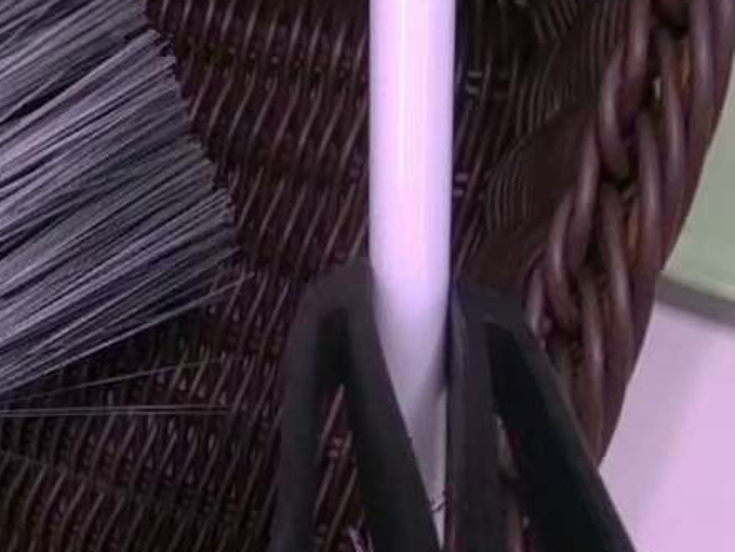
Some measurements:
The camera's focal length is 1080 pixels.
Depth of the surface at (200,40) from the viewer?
25.9cm
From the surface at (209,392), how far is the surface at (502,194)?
9.1cm
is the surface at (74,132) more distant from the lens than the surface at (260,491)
no
